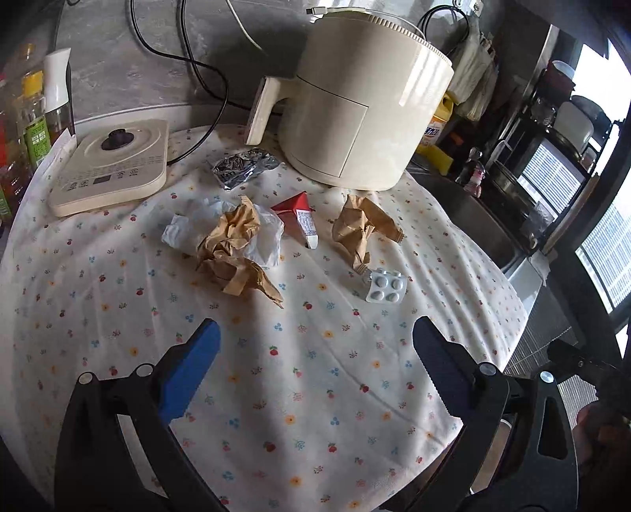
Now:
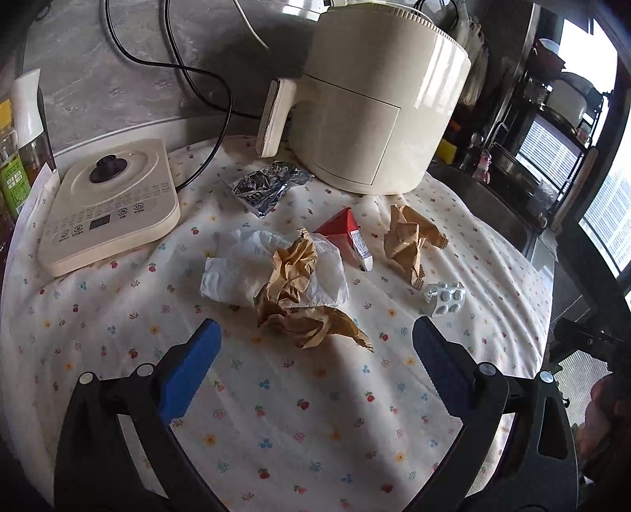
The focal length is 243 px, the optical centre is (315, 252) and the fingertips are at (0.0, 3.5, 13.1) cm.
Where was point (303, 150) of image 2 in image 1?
[284, 142]
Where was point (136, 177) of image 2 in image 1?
[138, 149]
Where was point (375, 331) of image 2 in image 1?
[300, 299]
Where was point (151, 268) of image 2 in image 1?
[132, 218]
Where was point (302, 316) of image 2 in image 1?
[223, 261]
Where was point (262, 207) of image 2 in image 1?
[231, 183]
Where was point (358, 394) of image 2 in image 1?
[262, 345]
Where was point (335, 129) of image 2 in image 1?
[311, 124]
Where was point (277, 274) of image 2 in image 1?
[221, 232]
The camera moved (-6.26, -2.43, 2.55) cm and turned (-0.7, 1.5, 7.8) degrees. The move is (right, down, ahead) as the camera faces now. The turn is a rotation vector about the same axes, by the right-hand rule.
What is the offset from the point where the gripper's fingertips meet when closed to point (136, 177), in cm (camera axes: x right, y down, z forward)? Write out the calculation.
Match in image 1: (138, 149)
Lens distortion: too large to triangulate
Estimated depth ≈ 21.4 cm
Right of the camera ≈ -20.7 cm
Down from the camera ≈ -8.7 cm
Offset = (right, down, depth) − fingertips = (-20.7, -8.7, 21.4) − (0.0, 3.5, 13.1) = (-20.7, -12.2, 8.3) cm
Between the fingers? no
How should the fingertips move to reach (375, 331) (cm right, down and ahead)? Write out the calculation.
Match in image 1: (300, 299)
Lens distortion: small
Without the rotation = (300, 299) rotated by (0.7, -1.5, -7.8) degrees = (300, 298)
Parallax in x = 300 − 375 = -75 px
Pixels from centre = 300 − 315 = -15 px
Depth = (focal length × move right − pixels from centre × move ahead) ÷ parallax = (243 × (-6.26) − (-15) × 2.55) ÷ (-75) = (-1521.18 − (-38.25)) ÷ (-75) = -1482.93 ÷ (-75) = 19.8 cm
Right of the camera ≈ 5.2 cm
Down from the camera ≈ 6.9 cm
Offset = (right, down, depth) − fingertips = (5.2, 6.9, 19.8) − (0.0, 3.5, 13.1) = (5.2, 3.4, 6.7) cm
Between the fingers? no
